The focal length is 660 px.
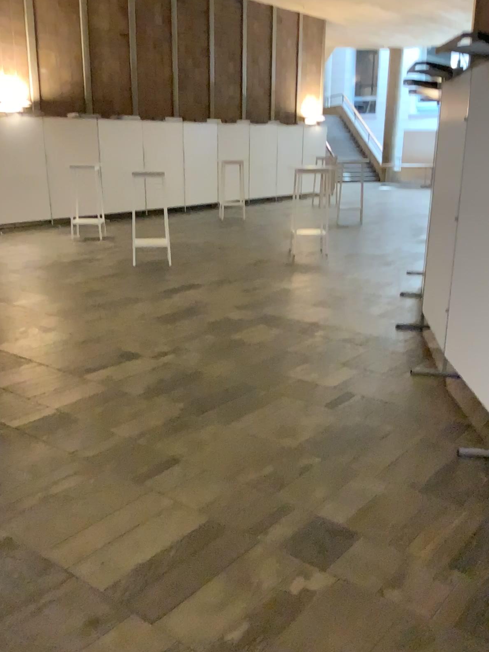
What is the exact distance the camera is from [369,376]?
14.5 feet

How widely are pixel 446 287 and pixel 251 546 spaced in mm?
2369

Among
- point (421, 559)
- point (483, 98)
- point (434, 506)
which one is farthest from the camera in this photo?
point (483, 98)

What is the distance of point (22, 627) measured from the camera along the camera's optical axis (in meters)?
2.10

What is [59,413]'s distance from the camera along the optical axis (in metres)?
3.74

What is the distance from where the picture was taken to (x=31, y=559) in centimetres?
244

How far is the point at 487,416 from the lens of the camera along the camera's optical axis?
359 centimetres

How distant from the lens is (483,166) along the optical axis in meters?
3.75

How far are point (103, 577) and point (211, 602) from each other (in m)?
0.41

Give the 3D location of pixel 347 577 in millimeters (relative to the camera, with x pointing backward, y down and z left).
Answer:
(-2394, 916, -375)

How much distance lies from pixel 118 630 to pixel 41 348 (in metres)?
3.07

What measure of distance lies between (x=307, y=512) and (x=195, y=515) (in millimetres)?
477

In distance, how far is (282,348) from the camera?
4944mm

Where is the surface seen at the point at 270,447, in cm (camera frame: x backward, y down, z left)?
(-339, 63, -13)

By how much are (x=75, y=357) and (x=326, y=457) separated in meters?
2.17

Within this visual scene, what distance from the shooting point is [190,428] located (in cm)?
357

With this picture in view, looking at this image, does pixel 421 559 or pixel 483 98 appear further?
pixel 483 98

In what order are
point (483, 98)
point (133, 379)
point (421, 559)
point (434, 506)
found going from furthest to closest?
point (133, 379), point (483, 98), point (434, 506), point (421, 559)

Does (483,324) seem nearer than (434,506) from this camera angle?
No

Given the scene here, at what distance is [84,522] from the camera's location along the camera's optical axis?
2.69 metres

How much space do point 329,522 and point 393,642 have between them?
71 cm

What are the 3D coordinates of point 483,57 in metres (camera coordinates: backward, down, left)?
(-3.64, -1.45, -1.30)
